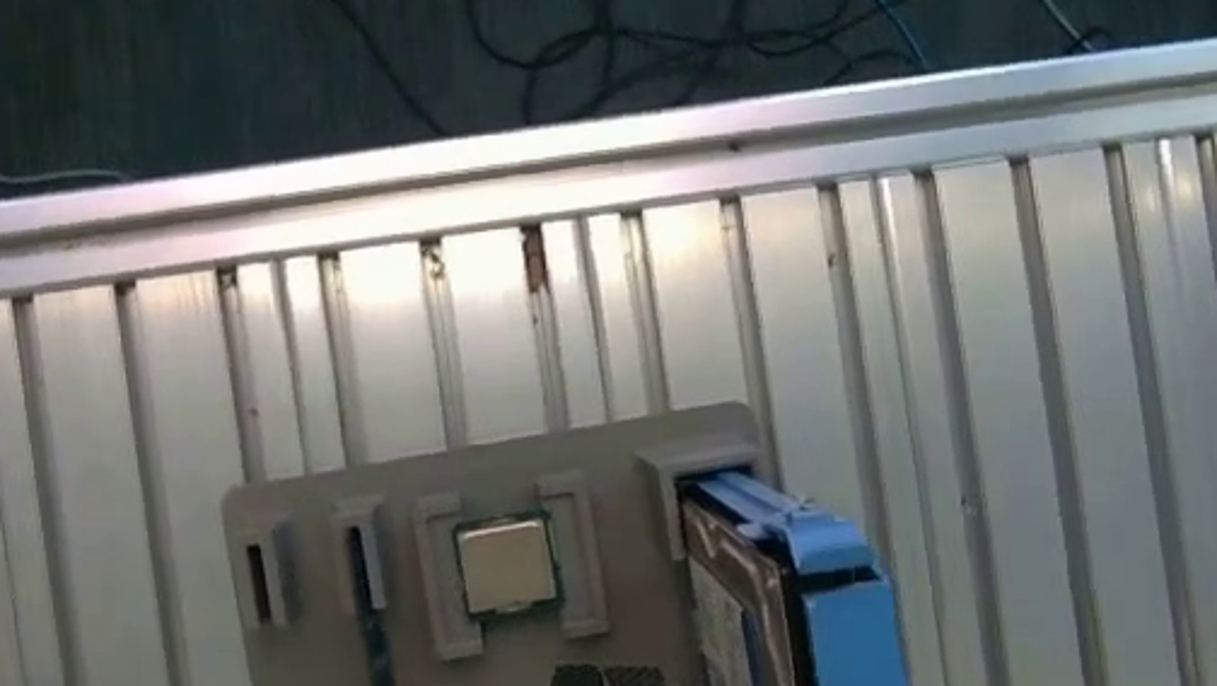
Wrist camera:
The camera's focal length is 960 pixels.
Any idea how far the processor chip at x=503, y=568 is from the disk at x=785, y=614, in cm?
15.1 centimetres
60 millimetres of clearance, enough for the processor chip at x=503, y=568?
yep
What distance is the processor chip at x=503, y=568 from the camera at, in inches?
13.9 inches
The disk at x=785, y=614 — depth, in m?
0.220 metres
